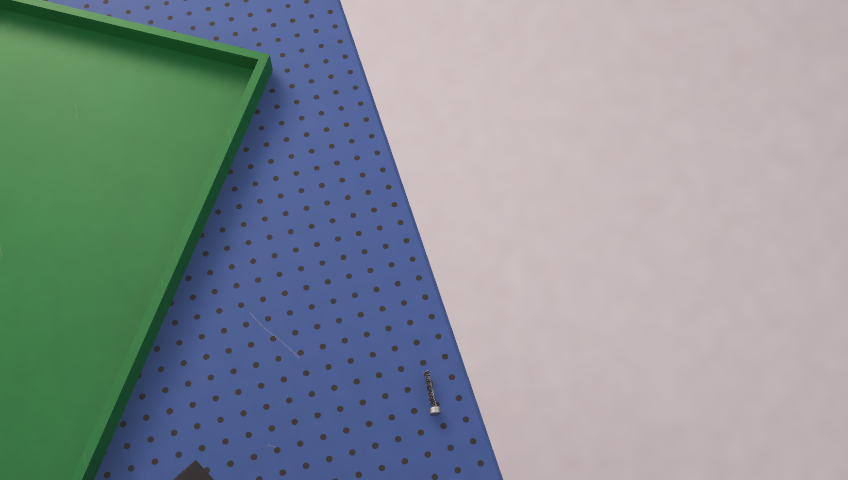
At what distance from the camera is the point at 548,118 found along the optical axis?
1.56 metres

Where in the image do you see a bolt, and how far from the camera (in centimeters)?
(434, 407), 54.8 centimeters

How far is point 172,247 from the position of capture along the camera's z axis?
0.59 metres

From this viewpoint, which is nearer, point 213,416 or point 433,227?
point 213,416

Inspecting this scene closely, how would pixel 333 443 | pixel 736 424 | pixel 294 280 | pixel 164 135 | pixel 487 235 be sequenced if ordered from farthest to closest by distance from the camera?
pixel 487 235
pixel 736 424
pixel 164 135
pixel 294 280
pixel 333 443

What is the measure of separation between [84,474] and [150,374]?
0.06 m

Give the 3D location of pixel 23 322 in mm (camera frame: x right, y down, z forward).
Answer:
(-202, 42, 572)

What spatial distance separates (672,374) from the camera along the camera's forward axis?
1382 millimetres

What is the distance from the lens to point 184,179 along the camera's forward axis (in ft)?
2.01

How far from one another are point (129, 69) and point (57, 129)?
0.05 m

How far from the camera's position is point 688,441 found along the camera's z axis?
134.2 centimetres

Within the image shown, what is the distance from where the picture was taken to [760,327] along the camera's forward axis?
141.1 cm

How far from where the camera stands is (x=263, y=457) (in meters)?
0.54

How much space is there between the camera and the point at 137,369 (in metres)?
0.56

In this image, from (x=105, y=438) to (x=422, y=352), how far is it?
0.16 meters

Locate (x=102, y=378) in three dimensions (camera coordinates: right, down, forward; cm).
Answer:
(-15.8, 6.8, 55.8)

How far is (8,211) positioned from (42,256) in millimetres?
35

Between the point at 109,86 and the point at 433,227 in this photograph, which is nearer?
the point at 109,86
